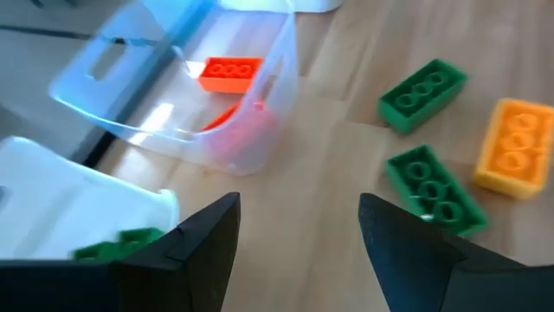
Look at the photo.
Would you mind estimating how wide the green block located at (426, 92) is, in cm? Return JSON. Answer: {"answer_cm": 3.6}
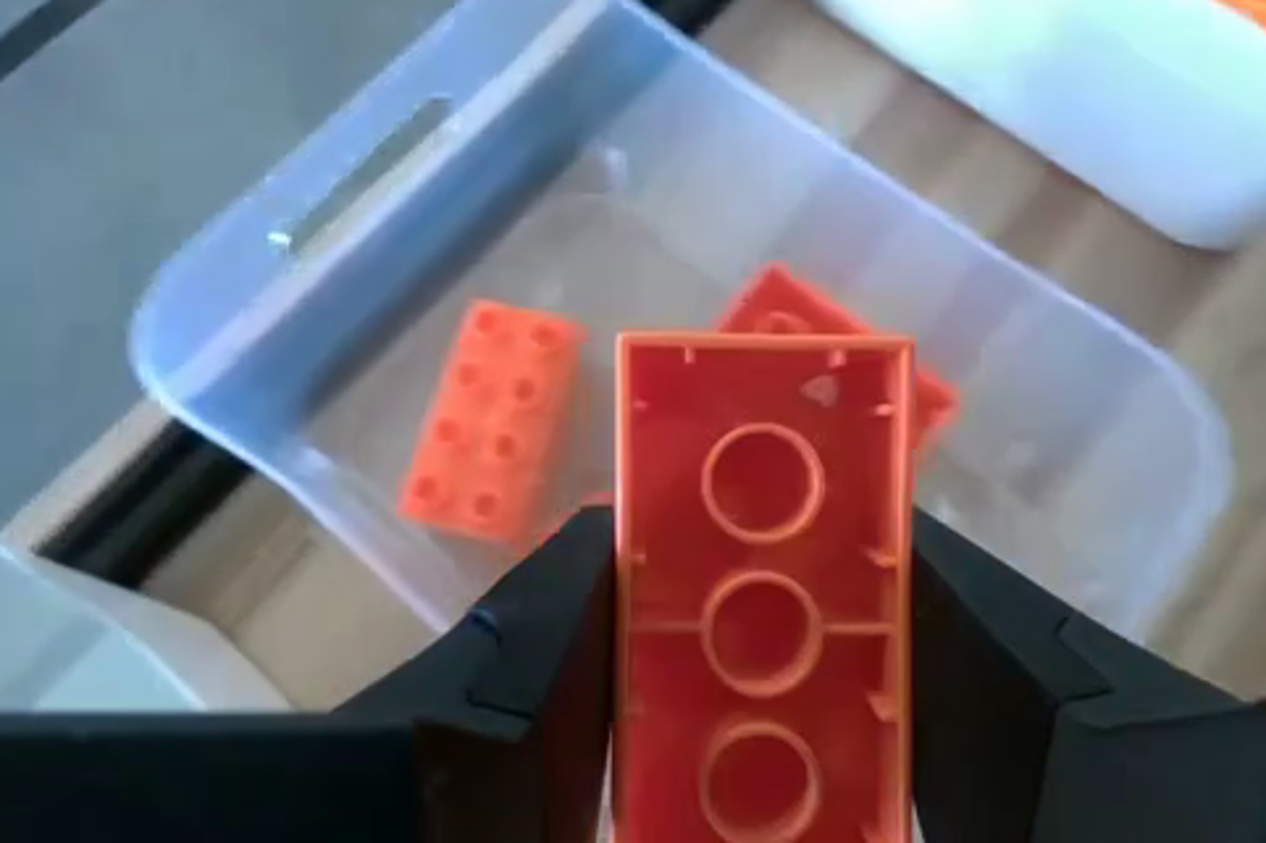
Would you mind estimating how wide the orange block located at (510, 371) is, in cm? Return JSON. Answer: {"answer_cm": 3.5}
